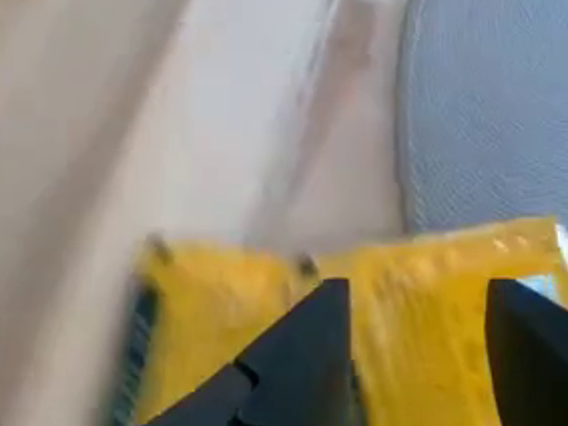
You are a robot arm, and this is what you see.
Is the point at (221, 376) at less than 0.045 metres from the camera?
no
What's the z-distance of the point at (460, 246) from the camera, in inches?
approx. 6.2 inches
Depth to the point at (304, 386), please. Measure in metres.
approx. 0.068 metres
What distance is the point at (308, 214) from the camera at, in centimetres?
approx. 18.0 centimetres
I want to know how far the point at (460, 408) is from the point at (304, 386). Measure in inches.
approx. 3.5 inches
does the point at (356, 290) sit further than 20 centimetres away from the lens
no
